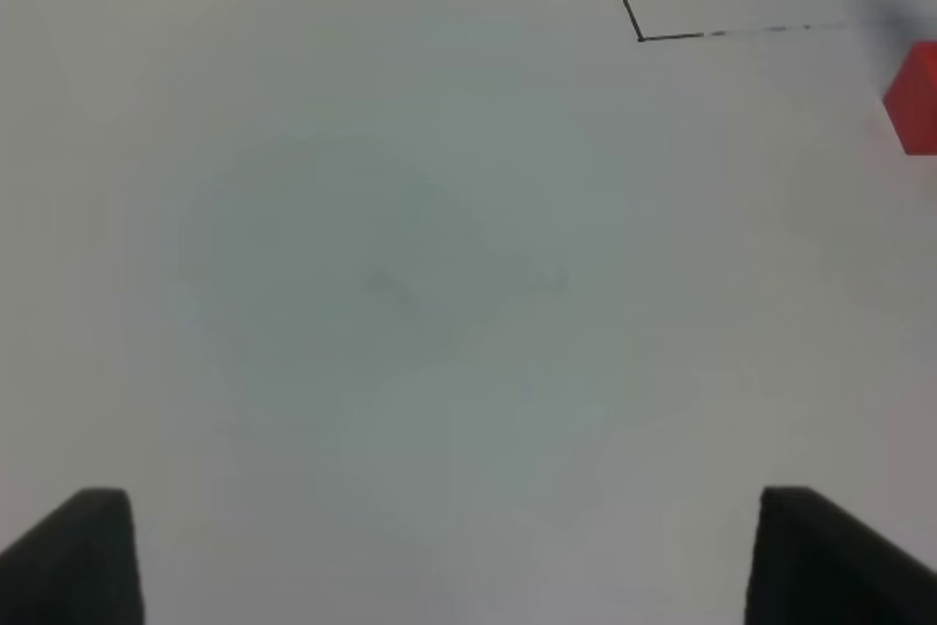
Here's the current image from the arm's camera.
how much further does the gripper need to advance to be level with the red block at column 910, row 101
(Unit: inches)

14.5

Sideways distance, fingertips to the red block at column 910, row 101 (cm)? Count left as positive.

-23.0

